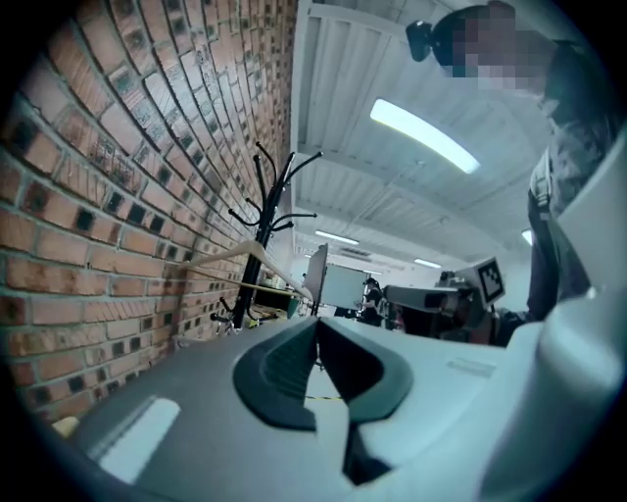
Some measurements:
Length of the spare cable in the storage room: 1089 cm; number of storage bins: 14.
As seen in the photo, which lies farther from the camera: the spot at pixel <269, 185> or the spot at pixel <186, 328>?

the spot at pixel <269, 185>

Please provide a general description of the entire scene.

The photo is a wide-angle view of an indoor room with a brick wall on the left and a white ceiling fitted with bright lights. A black coat stand and a clothes hanger appear near the wall, and the dark jaws of a gripper are in the foreground. On the right stands a person in dark clothing whose face is pixelated, next to some dark equipment bearing a square black-and-white marker.

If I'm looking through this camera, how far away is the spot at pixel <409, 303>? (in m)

roughly 0.17 m

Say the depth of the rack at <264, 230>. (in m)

roughly 0.51 m

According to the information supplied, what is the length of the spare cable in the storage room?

The spare cable in the storage room is 1089 cm long.

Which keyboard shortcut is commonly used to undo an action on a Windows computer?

Ctrl + Z

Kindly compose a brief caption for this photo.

A gripper's view of a clothes hanger and a black coat stand beside a brick wall.

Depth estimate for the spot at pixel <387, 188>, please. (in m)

roughly 2.20 m

